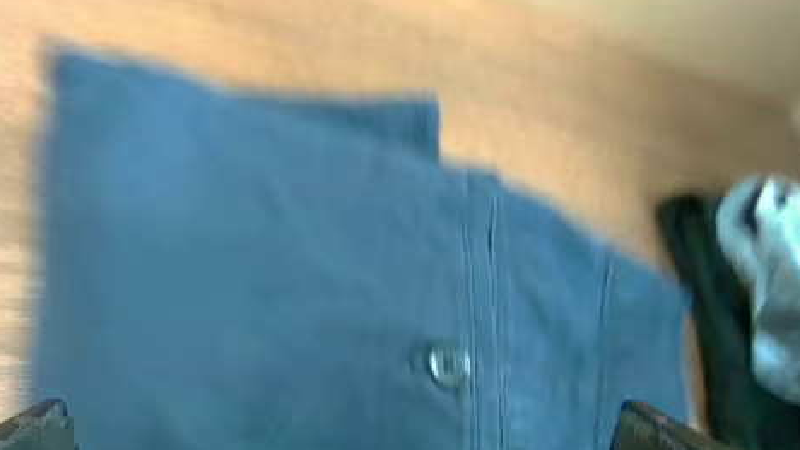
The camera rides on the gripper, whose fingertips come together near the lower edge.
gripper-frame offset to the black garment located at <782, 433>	Right by 11.7 inches, down by 8.5 inches, forward by 8.1 inches
